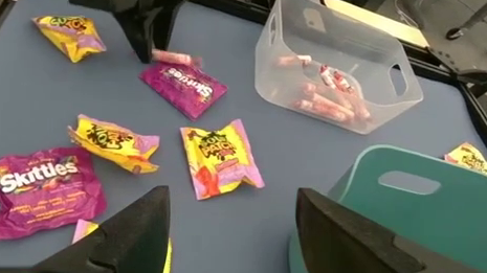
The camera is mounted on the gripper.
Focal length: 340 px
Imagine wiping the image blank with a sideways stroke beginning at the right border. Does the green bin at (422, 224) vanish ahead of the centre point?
Yes
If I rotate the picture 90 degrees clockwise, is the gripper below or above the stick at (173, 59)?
Below
